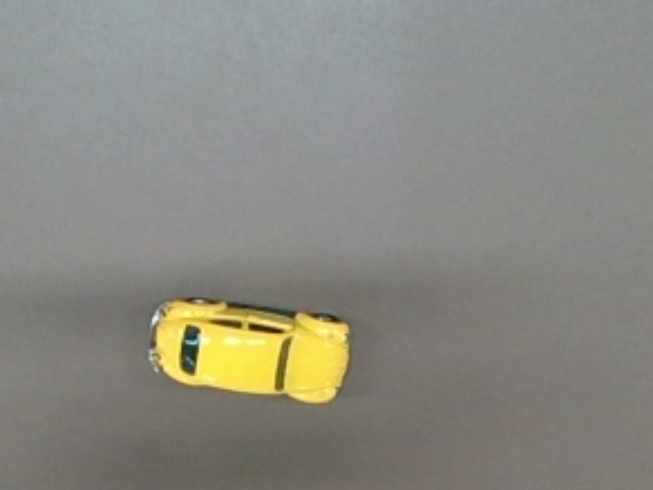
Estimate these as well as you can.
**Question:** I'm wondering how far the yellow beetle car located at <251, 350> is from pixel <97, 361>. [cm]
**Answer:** 9.5 centimetres

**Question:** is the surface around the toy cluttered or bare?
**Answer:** the surface is bare.

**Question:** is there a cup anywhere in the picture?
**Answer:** no, there's no cup in view.

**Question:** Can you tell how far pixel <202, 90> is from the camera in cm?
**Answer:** 46.1 centimetres

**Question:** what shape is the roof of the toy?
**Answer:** rounded and curved

